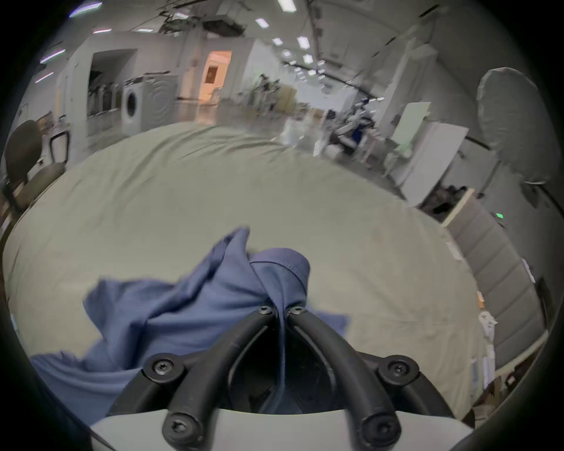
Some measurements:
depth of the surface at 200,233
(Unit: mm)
~271 millimeters
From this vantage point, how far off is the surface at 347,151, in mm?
~3492 millimeters
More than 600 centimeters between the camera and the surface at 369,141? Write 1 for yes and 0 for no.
0
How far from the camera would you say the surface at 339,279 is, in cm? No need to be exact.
~30 centimeters
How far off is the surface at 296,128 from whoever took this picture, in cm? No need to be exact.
~429 centimeters
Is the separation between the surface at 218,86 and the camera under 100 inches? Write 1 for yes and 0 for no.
0
